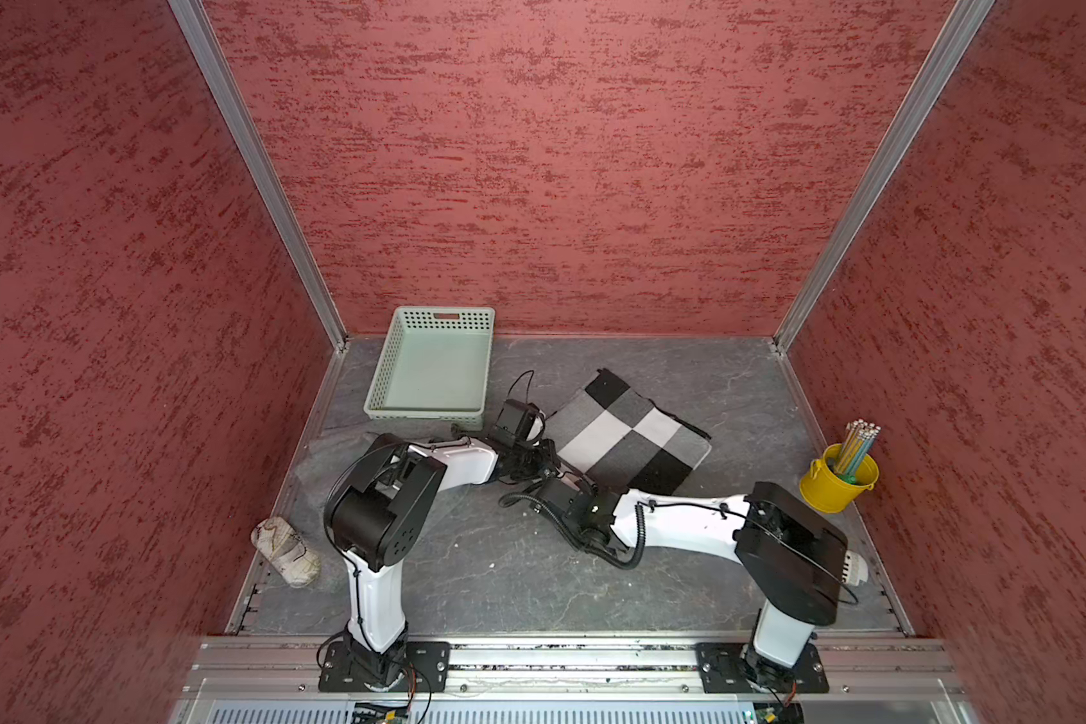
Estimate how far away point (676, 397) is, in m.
1.12
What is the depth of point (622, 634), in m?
0.81
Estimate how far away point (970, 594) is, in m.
0.73
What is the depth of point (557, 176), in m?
0.92
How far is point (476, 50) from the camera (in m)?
0.75
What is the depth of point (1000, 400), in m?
0.68
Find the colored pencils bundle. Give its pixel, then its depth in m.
(859, 436), 0.848 m
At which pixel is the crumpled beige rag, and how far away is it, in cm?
(289, 554), 83.8 cm
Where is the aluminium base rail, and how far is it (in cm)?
(216, 668), 76.8 cm
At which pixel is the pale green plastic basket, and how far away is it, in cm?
(432, 363), 119.6 cm
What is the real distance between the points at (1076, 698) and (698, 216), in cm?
91.9
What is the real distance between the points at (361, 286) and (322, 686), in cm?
82.9
